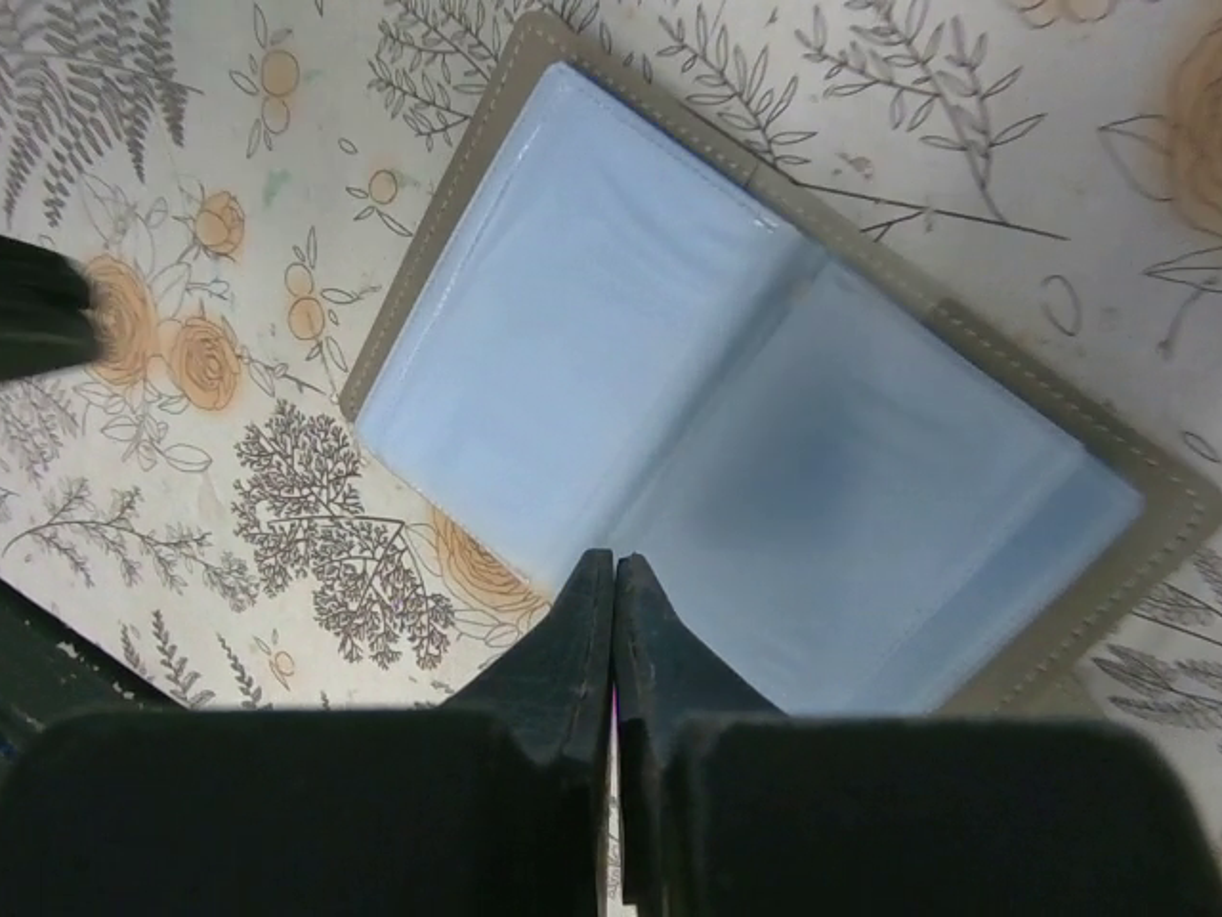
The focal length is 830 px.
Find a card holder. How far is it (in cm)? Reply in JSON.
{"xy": [688, 386], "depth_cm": 16.1}
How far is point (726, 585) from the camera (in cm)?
16.6
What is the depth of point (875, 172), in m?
0.152
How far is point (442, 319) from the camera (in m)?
0.176
